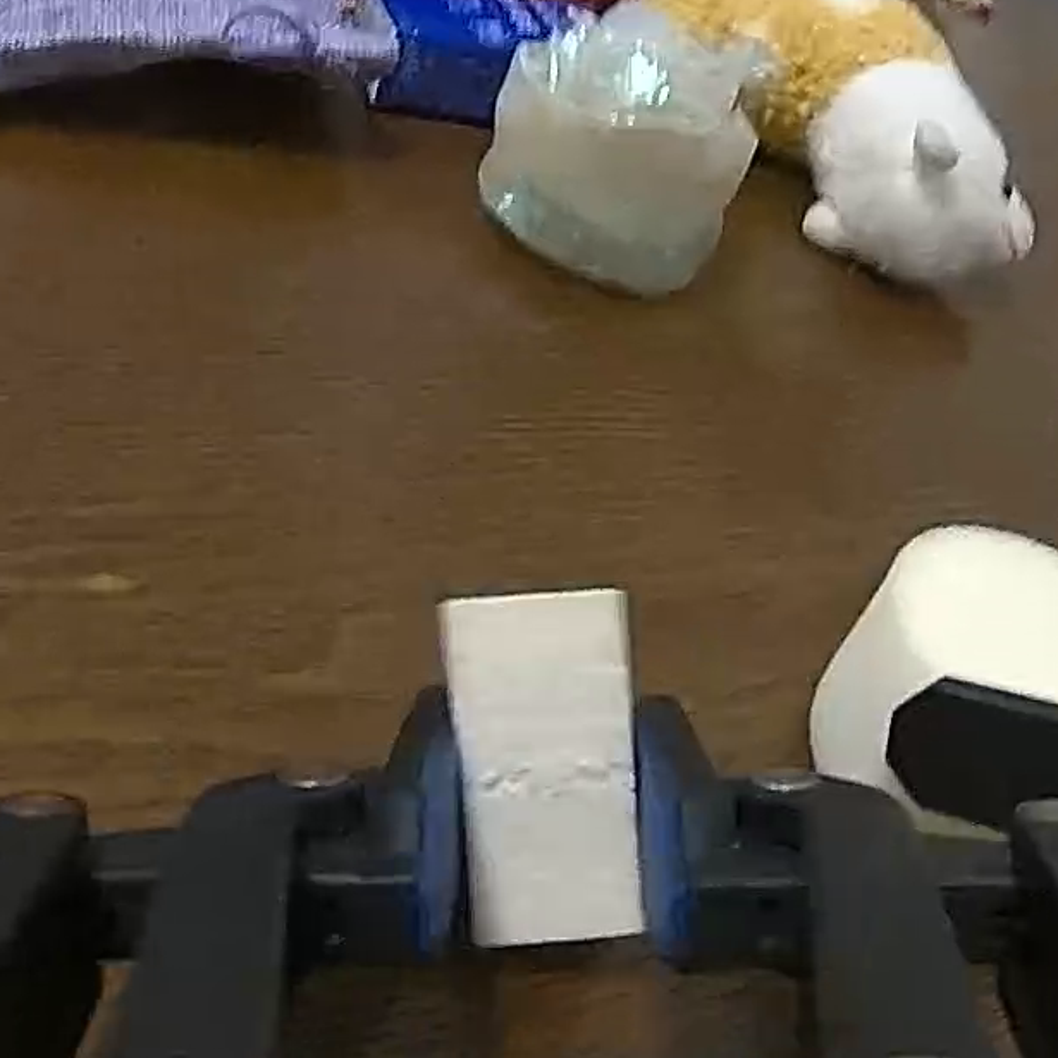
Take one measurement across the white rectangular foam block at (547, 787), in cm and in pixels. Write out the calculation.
Real size ≈ 3.9 cm
Endpoints: (531, 594), (560, 942)
Size in pixels = √((560 - 531)² + (942 - 594)²) = 349 px
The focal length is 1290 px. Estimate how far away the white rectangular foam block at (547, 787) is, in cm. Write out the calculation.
Distance = focal length · real size / size in pixels = 1290 · 3.9 / 349 = 14.4 cm
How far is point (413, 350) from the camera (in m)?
0.25
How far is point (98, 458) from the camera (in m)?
0.20
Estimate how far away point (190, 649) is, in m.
0.17
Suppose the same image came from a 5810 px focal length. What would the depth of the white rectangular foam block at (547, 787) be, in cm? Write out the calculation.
Distance = focal length · real size / size in pixels = 5810 · 3.9 / 349 = 64.9 cm
